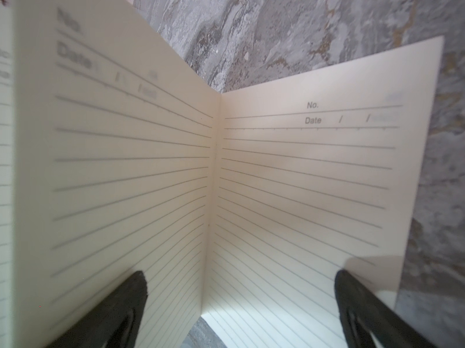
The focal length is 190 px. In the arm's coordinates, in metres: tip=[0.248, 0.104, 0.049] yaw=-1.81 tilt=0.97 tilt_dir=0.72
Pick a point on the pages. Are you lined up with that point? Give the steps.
Pages: pixel (292, 186)
Going straight down, the gripper lands at: (289, 262)
Offset right in the image ≈ 0.004 m
Offset up in the image ≈ 0.043 m
Image right, in the arm's axes = (cos(yaw), sin(yaw)) = (cos(-1.81), sin(-1.81)) = (-0.237, -0.972)
Image up, in the arm's axes = (-sin(yaw), cos(yaw)) = (0.972, -0.237)
Move = offset right × image right + offset up × image up = 0.004 × (-0.237, -0.972) + 0.043 × (0.972, -0.237) = (0.041, -0.014) m
Target = tip + move = (0.248, 0.104) + (0.041, -0.014) = (0.289, 0.090) m
Length of the move = √(0.041² + (-0.014)²) = 0.043 m
Lined up (within 0.02 m)? 0.043 ≥ 0.02, so no
